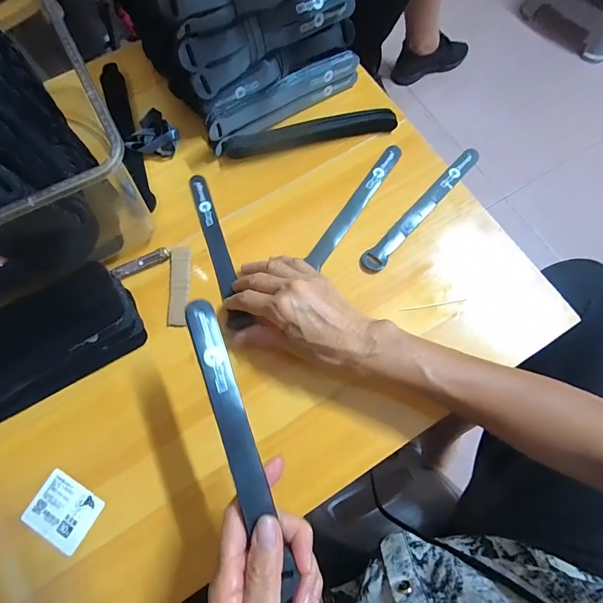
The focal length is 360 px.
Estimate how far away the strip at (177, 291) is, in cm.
38.9
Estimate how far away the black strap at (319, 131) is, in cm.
43.2
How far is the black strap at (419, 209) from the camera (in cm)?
41.1
